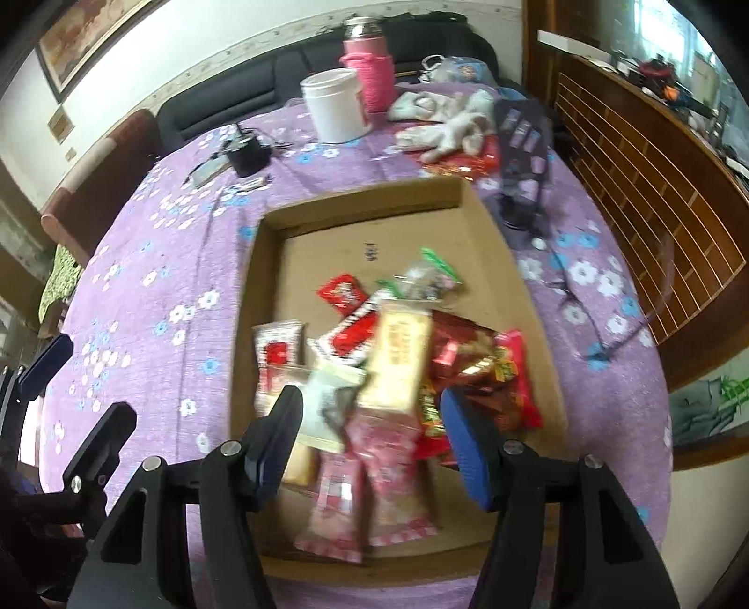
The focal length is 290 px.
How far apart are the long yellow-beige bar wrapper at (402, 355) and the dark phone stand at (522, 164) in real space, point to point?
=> 18.6 cm.
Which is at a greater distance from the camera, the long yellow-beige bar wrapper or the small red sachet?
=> The small red sachet.
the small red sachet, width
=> 3.0 cm.
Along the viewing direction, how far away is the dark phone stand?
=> 19.3 cm.
